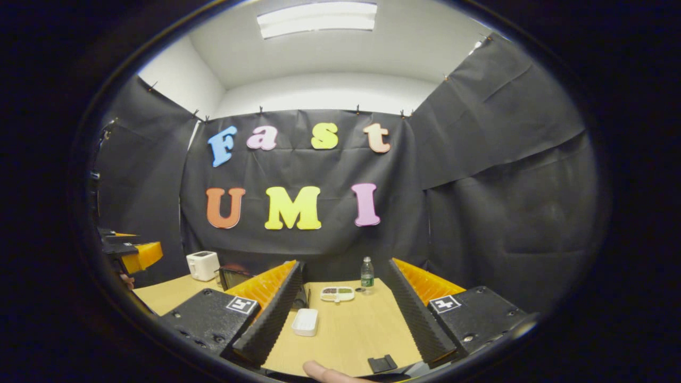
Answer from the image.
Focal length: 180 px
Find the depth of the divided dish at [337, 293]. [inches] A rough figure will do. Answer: The camera is 27 in from the divided dish at [337, 293].
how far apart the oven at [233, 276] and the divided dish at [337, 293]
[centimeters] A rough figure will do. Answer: Approximately 47 cm.
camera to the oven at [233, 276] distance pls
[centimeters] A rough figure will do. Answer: Around 50 cm.
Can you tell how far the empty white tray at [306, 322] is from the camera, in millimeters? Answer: 424 mm from the camera.
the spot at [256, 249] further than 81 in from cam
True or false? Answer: false
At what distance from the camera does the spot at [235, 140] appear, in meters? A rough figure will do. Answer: About 1.05 m.
